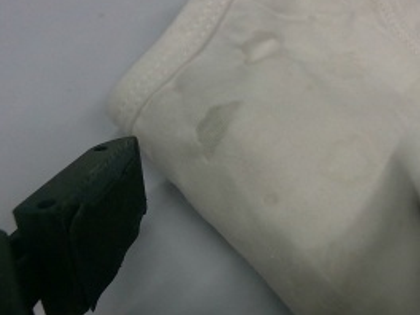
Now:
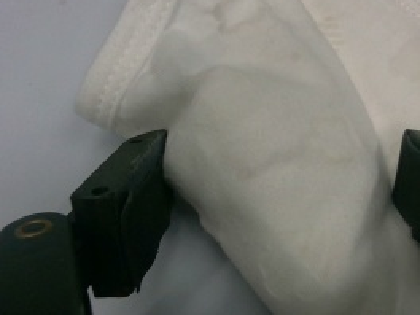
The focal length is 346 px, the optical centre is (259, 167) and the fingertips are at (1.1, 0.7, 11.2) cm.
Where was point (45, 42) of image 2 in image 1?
[80, 49]
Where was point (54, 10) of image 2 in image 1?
[92, 20]
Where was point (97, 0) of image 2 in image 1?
[133, 16]
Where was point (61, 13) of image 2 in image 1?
[98, 24]
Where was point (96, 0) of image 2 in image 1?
[132, 16]
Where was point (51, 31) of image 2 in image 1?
[87, 39]
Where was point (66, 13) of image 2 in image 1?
[102, 24]
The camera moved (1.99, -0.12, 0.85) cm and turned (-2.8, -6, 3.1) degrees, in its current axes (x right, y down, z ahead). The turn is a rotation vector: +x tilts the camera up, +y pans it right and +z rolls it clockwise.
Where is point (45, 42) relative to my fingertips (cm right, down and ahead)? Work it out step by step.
Match in image 1: (80, 49)
Lens distortion: small
Without the rotation = (80, 49) rotated by (2.8, 6, -3.1) degrees = (115, 45)
Shift in x = 115 - 45 = 70 px
Pixels from centre = 115 - 259 = -144 px
Depth = (focal length × move right - pixels from centre × move ahead) / shift = (346 × 1.99 - (-144) × 0.85) / 70 = (688.54 - (-122.4)) / 70 = 810.94 / 70 = 11.6 cm
Right of the camera ≈ -7.3 cm
Down from the camera ≈ -4.3 cm
Offset = (right, down, depth) - fingertips = (-7.3, -4.3, 11.6) - (1.1, 0.7, 11.2) = (-8.4, -5.0, 0.4) cm
Between the fingers? no
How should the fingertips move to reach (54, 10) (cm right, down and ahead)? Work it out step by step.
Match in image 1: (92, 20)
Lens distortion: small
Without the rotation = (92, 20) rotated by (2.8, 6, -3.1) degrees = (124, 15)
Shift in x = 124 - 54 = 70 px
Pixels from centre = 124 - 259 = -135 px
Depth = (focal length × move right - pixels from centre × move ahead) / shift = (346 × 1.99 - (-135) × 0.85) / 70 = (688.54 - (-114.75)) / 70 = 803.29 / 70 = 11.5 cm
Right of the camera = (x - centre x) × depth / focal length = (54 - 259) × 11.5 / 346 = -6.8 cm
Down from the camera = (y - centre y) × depth / focal length = (10 - 167) × 11.5 / 346 = -5.2 cm
Offset = (right, down, depth) - fingertips = (-6.8, -5.2, 11.5) - (1.1, 0.7, 11.2) = (-7.9, -5.9, 0.3) cm
Between the fingers? no
